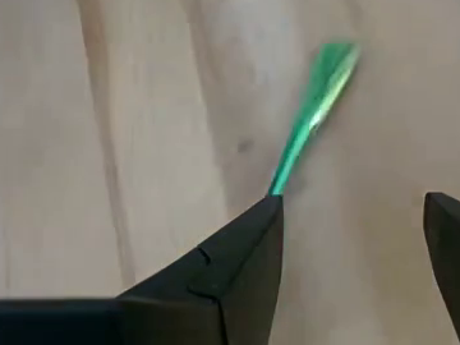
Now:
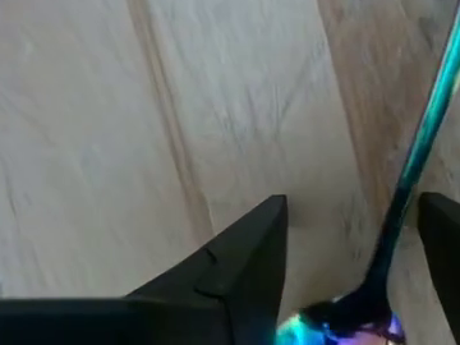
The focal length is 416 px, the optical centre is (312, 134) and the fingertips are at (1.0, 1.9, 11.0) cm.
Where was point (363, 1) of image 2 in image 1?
[243, 159]
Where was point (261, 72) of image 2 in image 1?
[180, 203]
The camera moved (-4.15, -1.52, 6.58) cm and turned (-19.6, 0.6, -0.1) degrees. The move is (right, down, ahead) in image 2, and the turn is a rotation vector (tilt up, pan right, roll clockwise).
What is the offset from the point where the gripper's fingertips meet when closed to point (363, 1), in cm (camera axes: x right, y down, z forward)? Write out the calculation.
In image 1: (243, 159)
Lens distortion: small
Corrected for the turn = (243, 159) rotated by (19.6, -0.6, 0.1) degrees = (236, 13)
Disparity in x = 236 - 363 = -127 px
Pixels from centre = 236 - 312 = -76 px
Depth = (focal length * move right - pixels from centre * move ahead) / disparity = (416 * (-4.15) - (-76) * 6.58) / (-127) = (-1726.4 - (-500.08)) / (-127) = -1226.32 / (-127) = 9.7 cm
Right of the camera = (x - centre x) * depth / focal length = (363 - 312) * 9.7 / 416 = 1.2 cm
Down from the camera = (y - centre y) * depth / focal length = (1 - 134) * 9.7 / 416 = -3.1 cm
From the fingertips = (right, down, depth) - fingertips = (1.2, -3.1, 9.7) - (1.0, 1.9, 11.0) = (0.2, -5.0, -1.3) cm
Between the fingers? no
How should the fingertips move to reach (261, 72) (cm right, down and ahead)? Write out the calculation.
In image 1: (180, 203)
Lens distortion: small
Corrected for the turn = (180, 203) rotated by (19.6, -0.6, 0.1) degrees = (175, 59)
Disparity in x = 175 - 261 = -86 px
Pixels from centre = 175 - 312 = -137 px
Depth = (focal length * move right - pixels from centre * move ahead) / disparity = (416 * (-4.15) - (-137) * 6.58) / (-86) = (-1726.4 - (-901.46)) / (-86) = -824.94 / (-86) = 9.6 cm
Right of the camera = (x - centre x) * depth / focal length = (261 - 312) * 9.6 / 416 = -1.2 cm
Down from the camera = (y - centre y) * depth / focal length = (72 - 134) * 9.6 / 416 = -1.4 cm
From the fingertips = (right, down, depth) - fingertips = (-1.2, -1.4, 9.6) - (1.0, 1.9, 11.0) = (-2.2, -3.3, -1.4) cm
Between the fingers? no
